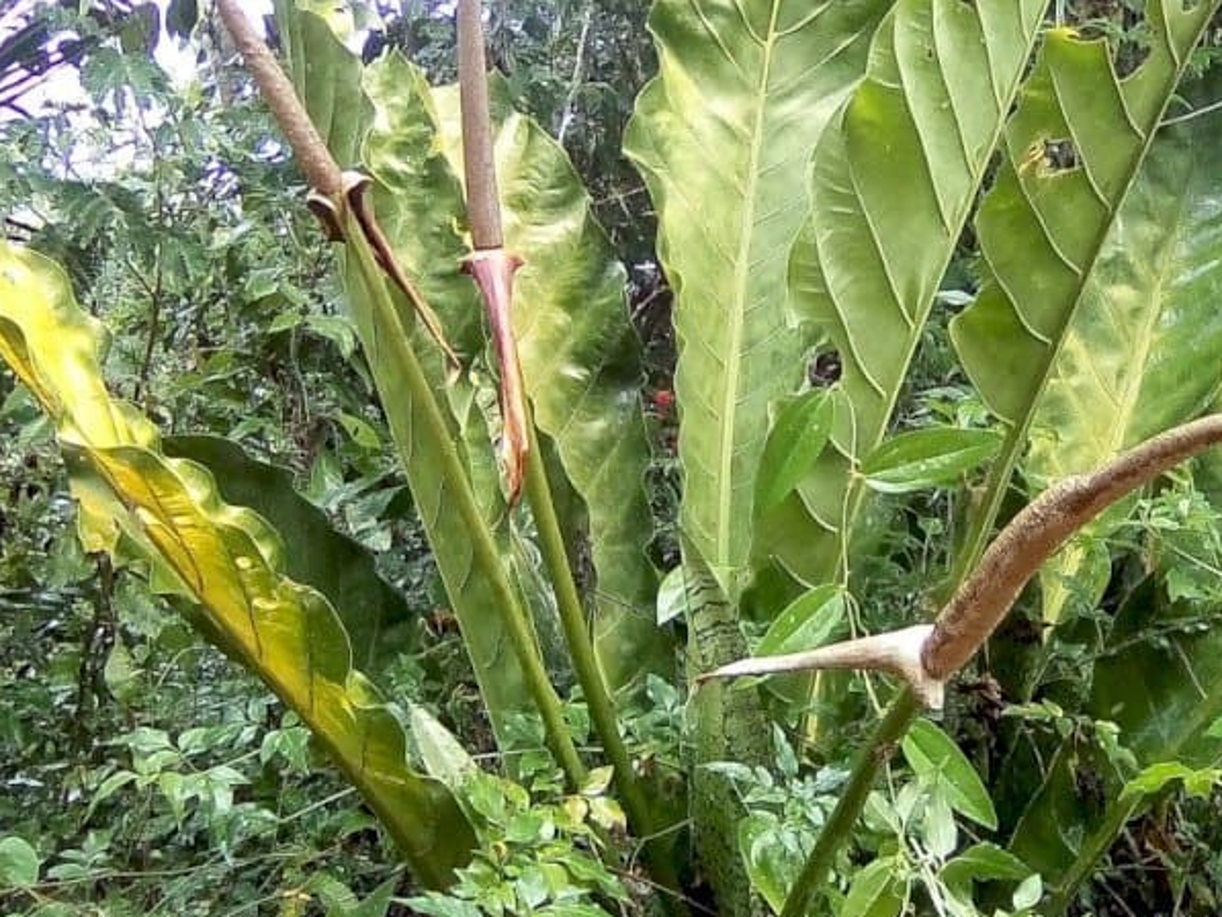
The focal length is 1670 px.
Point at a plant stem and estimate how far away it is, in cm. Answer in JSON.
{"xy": [469, 510], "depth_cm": 139.2}
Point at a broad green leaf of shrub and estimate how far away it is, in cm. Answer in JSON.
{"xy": [938, 132], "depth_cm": 147.9}
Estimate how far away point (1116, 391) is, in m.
1.720
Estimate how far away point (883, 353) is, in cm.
157.1
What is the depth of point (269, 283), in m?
1.934
